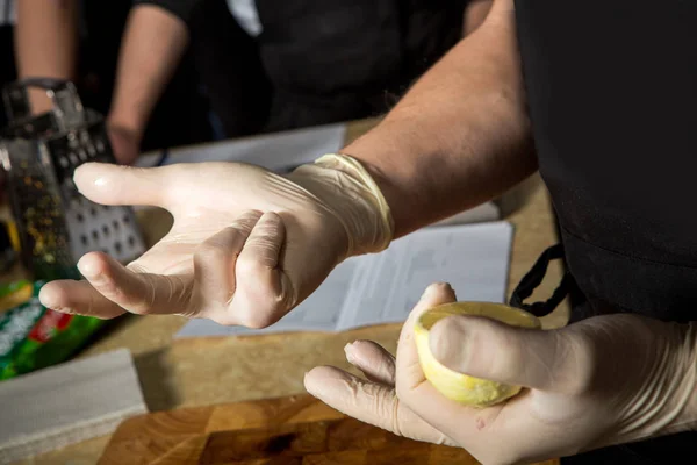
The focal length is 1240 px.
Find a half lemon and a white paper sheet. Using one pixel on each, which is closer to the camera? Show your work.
Half lemon: at (454, 378), depth ~ 59.1 cm
White paper sheet: at (396, 281), depth ~ 96.9 cm
Compare the depths: 59.1 < 96.9
Closer to the camera: half lemon
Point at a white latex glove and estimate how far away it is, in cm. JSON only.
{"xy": [228, 240], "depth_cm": 69.1}
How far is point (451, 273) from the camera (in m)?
0.957
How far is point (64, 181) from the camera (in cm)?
104.5
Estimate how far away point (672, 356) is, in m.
0.625
